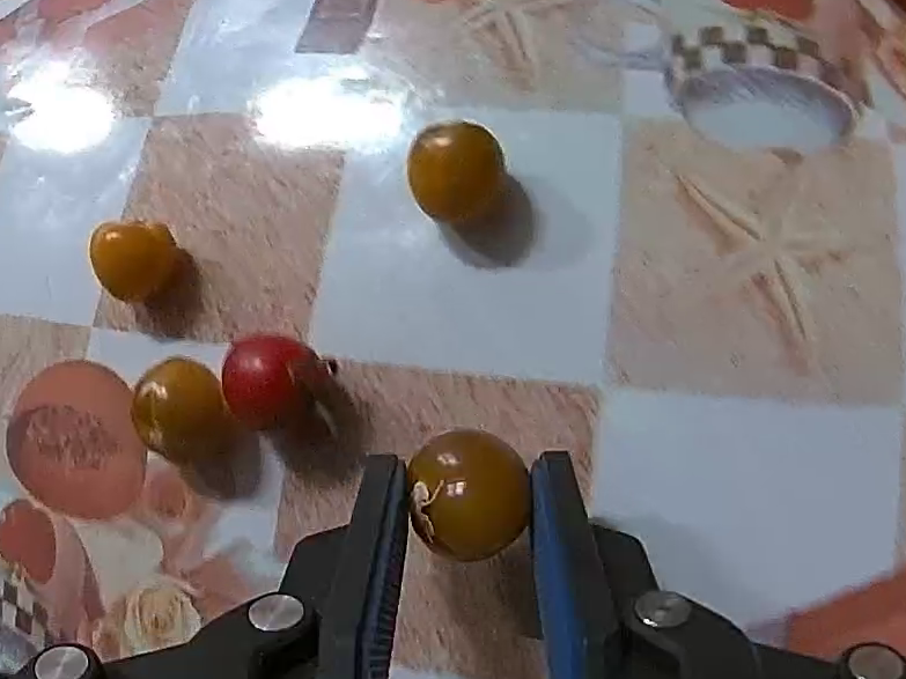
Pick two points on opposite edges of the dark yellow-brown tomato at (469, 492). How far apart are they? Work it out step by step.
Real size ≈ 2.3 cm
Edge pixels: (465, 429), (475, 561)
Size in the image = √((475 - 465)² + (561 - 429)²) = 132 px
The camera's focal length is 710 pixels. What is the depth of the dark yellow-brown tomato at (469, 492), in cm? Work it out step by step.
Depth = focal length × real size / size in the image = 710 × 2.3 / 132 = 12.4 cm
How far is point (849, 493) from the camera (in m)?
0.13
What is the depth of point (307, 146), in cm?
17.4
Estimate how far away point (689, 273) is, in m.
0.15
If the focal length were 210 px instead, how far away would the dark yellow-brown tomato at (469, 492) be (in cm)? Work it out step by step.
Depth = focal length × real size / size in the image = 210 × 2.3 / 132 = 3.7 cm
